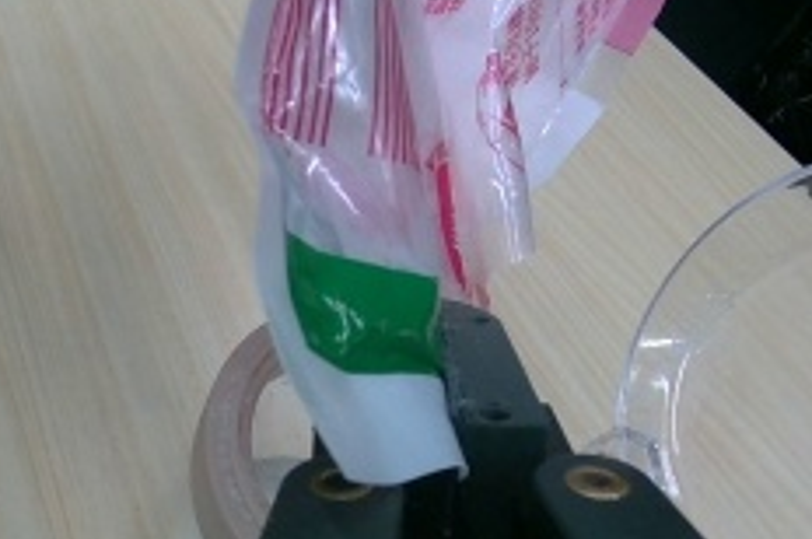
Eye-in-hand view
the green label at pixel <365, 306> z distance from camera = 8.1cm
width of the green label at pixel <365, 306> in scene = 1.1cm
